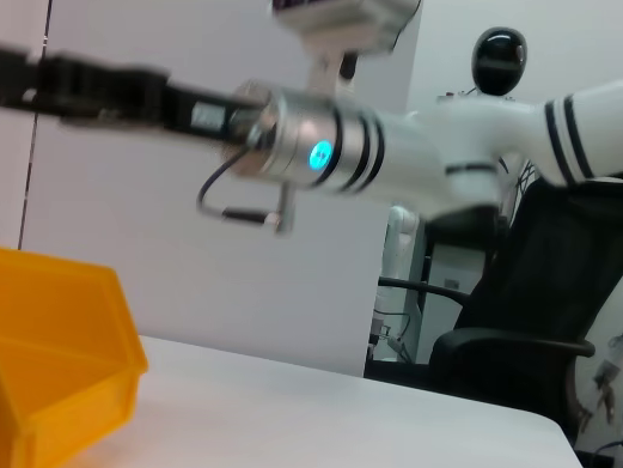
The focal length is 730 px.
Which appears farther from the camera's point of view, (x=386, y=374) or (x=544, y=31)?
(x=544, y=31)

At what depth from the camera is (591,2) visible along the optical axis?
2.427 metres

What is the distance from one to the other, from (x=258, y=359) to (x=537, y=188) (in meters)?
1.344

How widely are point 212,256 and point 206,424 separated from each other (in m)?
0.257

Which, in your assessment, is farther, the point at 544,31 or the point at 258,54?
the point at 544,31

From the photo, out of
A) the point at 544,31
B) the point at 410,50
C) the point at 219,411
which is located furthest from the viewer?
the point at 544,31

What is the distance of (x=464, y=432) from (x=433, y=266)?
1.908 m

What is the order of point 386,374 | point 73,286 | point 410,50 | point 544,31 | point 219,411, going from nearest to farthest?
point 73,286 < point 219,411 < point 410,50 < point 386,374 < point 544,31

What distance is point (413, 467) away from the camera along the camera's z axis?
1.816ft

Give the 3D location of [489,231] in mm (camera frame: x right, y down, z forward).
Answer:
(575, -8, 2358)

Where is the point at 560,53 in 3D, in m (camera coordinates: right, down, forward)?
(0.835, -0.608, 2.460)

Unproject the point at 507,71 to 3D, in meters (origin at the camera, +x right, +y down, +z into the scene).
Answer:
(0.566, -0.471, 2.110)

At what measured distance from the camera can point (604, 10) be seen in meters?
2.426

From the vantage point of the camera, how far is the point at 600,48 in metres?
2.447

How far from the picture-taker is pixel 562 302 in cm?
170.7

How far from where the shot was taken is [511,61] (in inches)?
82.74

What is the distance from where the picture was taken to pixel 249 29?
0.771 meters

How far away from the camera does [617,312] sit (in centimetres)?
245.1

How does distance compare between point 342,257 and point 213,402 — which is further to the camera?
point 342,257

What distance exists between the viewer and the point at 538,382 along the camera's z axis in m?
1.524

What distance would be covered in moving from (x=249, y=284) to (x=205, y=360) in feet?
0.327

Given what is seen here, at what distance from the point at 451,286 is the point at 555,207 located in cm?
73.9

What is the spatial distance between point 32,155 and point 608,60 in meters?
2.151
